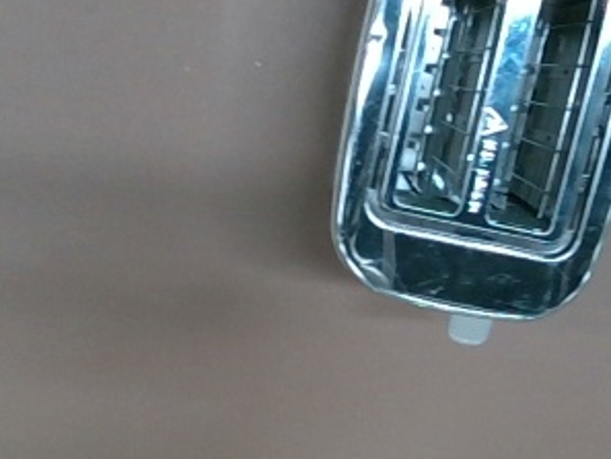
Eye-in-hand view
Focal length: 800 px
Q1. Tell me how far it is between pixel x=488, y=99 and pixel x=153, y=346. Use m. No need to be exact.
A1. approx 0.36 meters

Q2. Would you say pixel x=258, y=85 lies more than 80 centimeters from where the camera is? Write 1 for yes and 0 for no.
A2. 0

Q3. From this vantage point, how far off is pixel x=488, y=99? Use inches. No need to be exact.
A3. Pixel x=488, y=99 sits about 17 inches away.

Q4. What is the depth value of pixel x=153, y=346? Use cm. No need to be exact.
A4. Its depth is about 65 centimeters.

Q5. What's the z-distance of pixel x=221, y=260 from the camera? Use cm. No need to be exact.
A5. About 63 centimeters.

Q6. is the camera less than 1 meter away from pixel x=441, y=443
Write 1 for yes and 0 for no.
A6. 1

